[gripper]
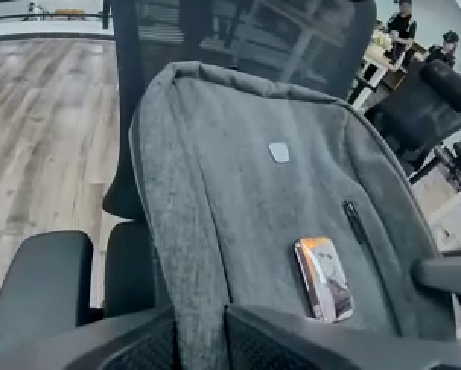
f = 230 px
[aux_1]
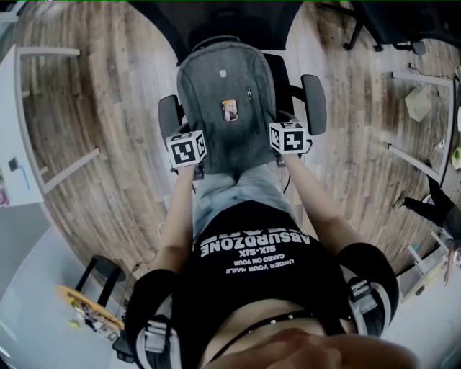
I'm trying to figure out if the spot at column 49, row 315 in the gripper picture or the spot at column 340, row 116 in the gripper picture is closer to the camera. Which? spot at column 49, row 315 in the gripper picture
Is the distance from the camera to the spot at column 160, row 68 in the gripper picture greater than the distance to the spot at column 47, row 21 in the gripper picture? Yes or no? no
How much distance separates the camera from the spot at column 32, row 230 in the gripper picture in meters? 0.740
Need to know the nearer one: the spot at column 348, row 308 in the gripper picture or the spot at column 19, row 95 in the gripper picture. spot at column 348, row 308 in the gripper picture
